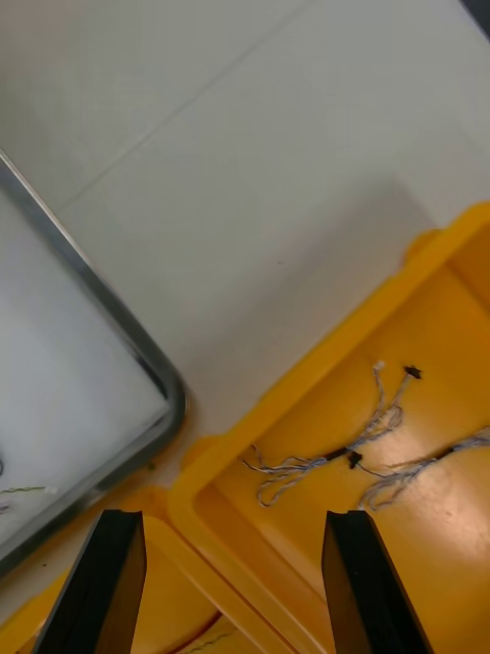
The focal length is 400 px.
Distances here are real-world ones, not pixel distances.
Input: The spot at (180, 327) from the spot at (84, 482), distance?
Output: 13.6 centimeters
Input: How far apart are the spot at (346, 112) and the spot at (375, 399) in real space, point to point?
Output: 23.6 centimeters
Input: Depth estimate for the spot at (84, 482), please.
Output: 29.8 centimeters
Input: How far away does the spot at (306, 196) sit from the point where this was shot?
Output: 32.6 centimeters
Input: If you stretched a string from the spot at (306, 196) straight to the spot at (335, 379), how long would it be?
Output: 15.0 centimeters
